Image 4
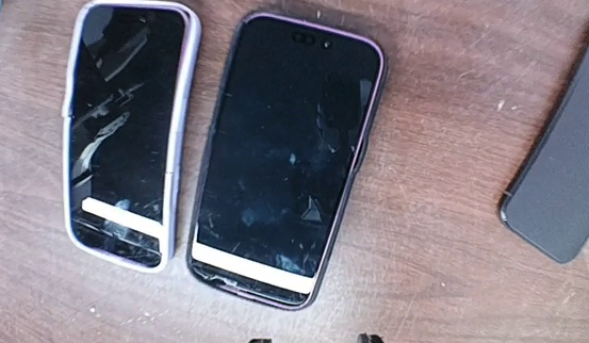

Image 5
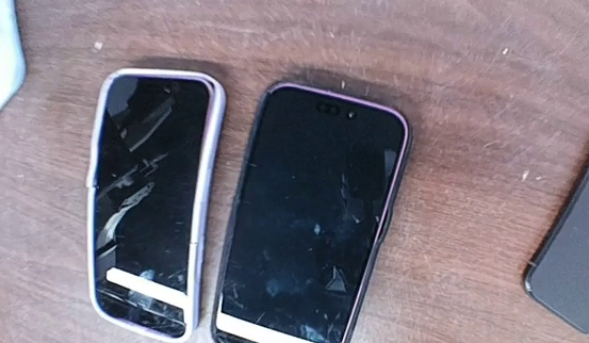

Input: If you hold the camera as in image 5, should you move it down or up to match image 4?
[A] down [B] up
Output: A
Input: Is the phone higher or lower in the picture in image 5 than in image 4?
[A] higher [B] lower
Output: B
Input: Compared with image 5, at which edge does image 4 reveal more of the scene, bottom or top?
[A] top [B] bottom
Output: B
